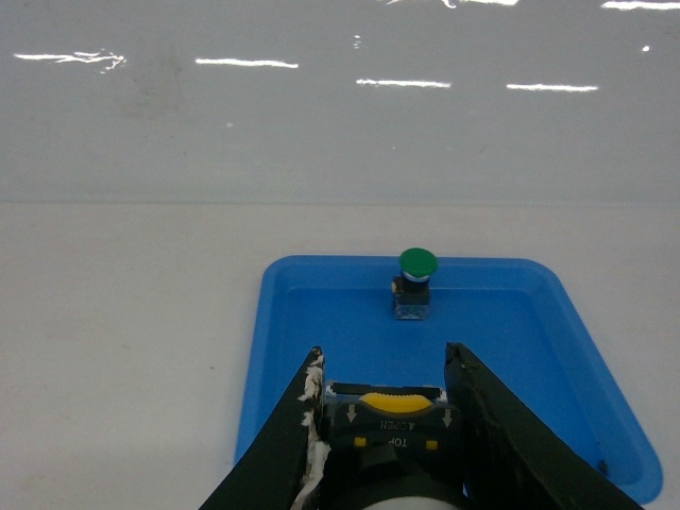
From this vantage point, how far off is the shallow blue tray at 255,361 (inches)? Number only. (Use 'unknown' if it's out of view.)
14.9
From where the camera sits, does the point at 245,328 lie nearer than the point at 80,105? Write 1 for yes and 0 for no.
1
